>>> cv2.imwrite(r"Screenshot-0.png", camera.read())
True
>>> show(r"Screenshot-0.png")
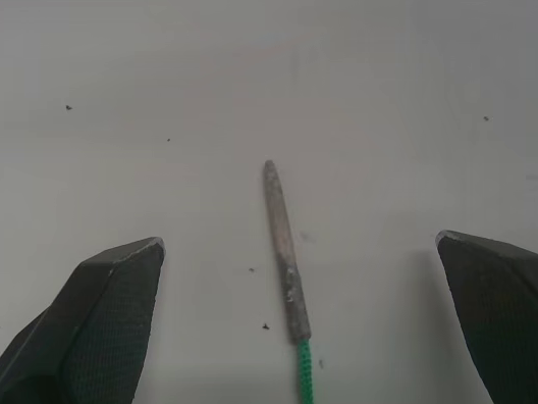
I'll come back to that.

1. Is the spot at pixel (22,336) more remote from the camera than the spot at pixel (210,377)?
No.
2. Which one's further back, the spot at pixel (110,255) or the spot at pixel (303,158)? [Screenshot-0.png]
spot at pixel (303,158)
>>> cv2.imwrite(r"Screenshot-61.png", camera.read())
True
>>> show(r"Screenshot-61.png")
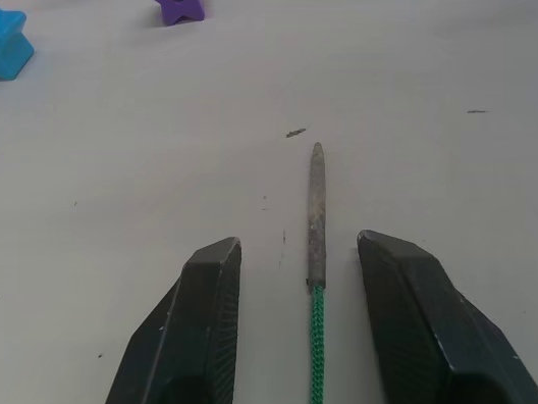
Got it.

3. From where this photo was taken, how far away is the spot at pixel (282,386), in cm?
8.5
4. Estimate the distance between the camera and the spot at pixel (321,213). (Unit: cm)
11.7
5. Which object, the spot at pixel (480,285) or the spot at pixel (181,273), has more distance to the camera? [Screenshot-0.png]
spot at pixel (181,273)
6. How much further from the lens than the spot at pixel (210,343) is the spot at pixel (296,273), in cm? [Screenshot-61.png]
4.2
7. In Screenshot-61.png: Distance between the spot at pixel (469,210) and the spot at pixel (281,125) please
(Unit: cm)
7.0
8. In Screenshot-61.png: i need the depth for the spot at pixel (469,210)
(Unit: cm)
11.3
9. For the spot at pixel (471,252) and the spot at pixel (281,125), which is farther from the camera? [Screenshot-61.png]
spot at pixel (281,125)
